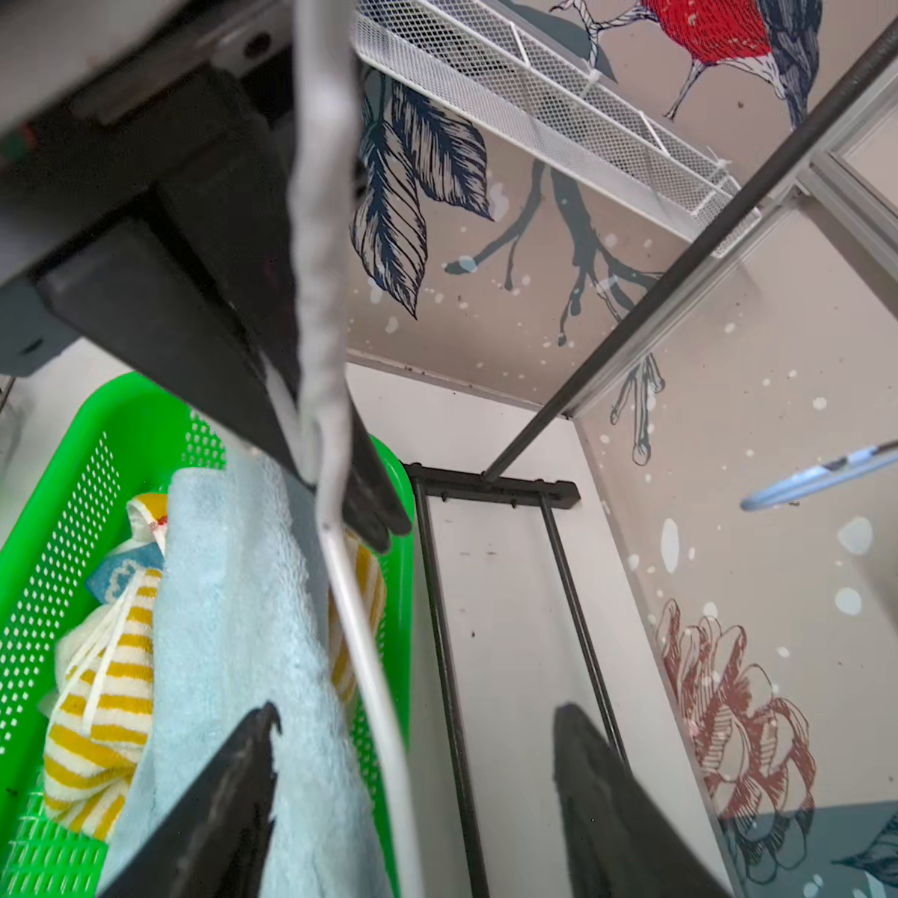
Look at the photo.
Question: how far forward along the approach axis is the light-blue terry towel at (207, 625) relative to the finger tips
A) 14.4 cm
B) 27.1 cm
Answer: A) 14.4 cm

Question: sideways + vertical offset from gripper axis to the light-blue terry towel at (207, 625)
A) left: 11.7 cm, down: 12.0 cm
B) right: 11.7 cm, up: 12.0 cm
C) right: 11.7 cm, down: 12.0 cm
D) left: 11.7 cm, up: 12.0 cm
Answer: A) left: 11.7 cm, down: 12.0 cm

